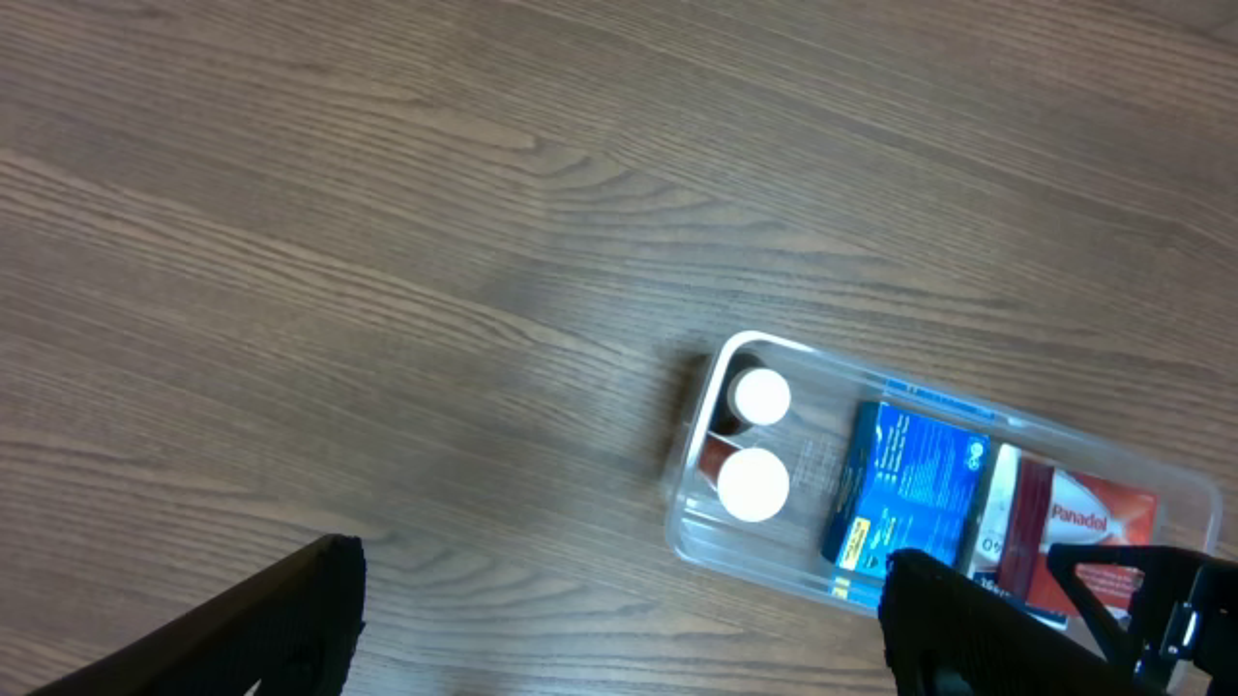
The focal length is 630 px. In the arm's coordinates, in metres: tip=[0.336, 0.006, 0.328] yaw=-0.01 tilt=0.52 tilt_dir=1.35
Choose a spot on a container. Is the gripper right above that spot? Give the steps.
Container: at (766, 551)
Going straight down, the gripper lands at: (561, 425)
Offset right in the picture: about 0.144 m
Offset up in the picture: about -0.089 m
Picture right, in the arm's axes = (cos(yaw), sin(yaw)) = (cos(-0.01), sin(-0.01)) = (1.000, -0.010)
Picture up, in the arm's axes = (-sin(yaw), cos(yaw)) = (0.010, 1.000)
Move = offset right * picture right + offset up * picture up = 0.144 * (1.000, -0.010) + (-0.089) * (0.010, 1.000) = (0.143, -0.090) m
Goal = tip + move = (0.336, 0.006) + (0.143, -0.090) = (0.479, -0.084) m
Length of the move = sqrt(0.143^2 + (-0.090)^2) = 0.169 m
Lined up (within 0.02 m)? 0.169 >= 0.02, so no
